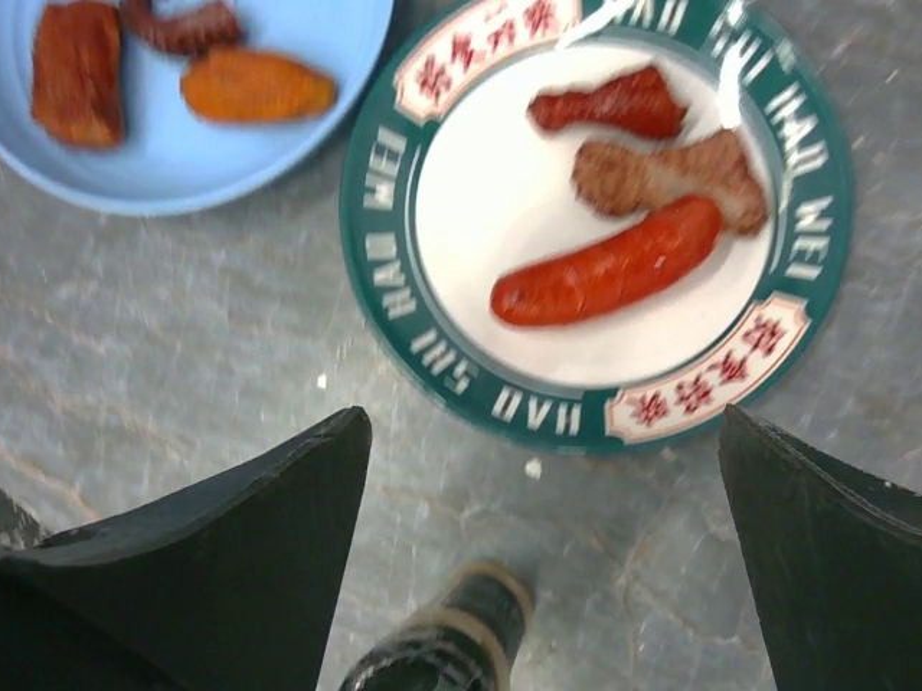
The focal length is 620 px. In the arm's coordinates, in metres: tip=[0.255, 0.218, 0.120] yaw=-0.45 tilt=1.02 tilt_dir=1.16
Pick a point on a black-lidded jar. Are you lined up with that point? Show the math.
Black-lidded jar: pixel (447, 651)
Going straight down, the gripper lands at: (561, 423)
Gap right in the image ≈ -0.025 m
Gap up in the image ≈ -0.058 m
Image right, in the arm's axes = (cos(yaw), sin(yaw)) = (cos(-0.45), sin(-0.45)) = (0.900, -0.435)
Image up, in the arm's axes = (-sin(yaw), cos(yaw)) = (0.435, 0.900)
Move = gap right × image right + gap up × image up = -0.025 × (0.900, -0.435) + (-0.058) × (0.435, 0.900) = (-0.048, -0.041) m
Goal = tip + move = (0.255, 0.218) + (-0.048, -0.041) = (0.207, 0.177) m
Distance to move = √((-0.048)² + (-0.041)²) = 0.063 m
Lined up (within 0.02 m)? 0.063 ≥ 0.02, so no
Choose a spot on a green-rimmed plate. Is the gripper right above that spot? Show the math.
Green-rimmed plate: pixel (460, 208)
Going straight down, the gripper lands at: (561, 423)
Gap right in the image ≈ -0.044 m
Gap up in the image ≈ 0.091 m
Image right, in the arm's axes = (cos(yaw), sin(yaw)) = (cos(-0.45), sin(-0.45)) = (0.900, -0.435)
Image up, in the arm's axes = (-sin(yaw), cos(yaw)) = (0.435, 0.900)
Move = gap right × image right + gap up × image up = -0.044 × (0.900, -0.435) + 0.091 × (0.435, 0.900) = (0.000, 0.101) m
Goal = tip + move = (0.255, 0.218) + (0.000, 0.101) = (0.255, 0.319) m
Distance to move = √(0.000² + 0.101²) = 0.101 m
Lined up (within 0.02 m)? 0.101 ≥ 0.02, so no
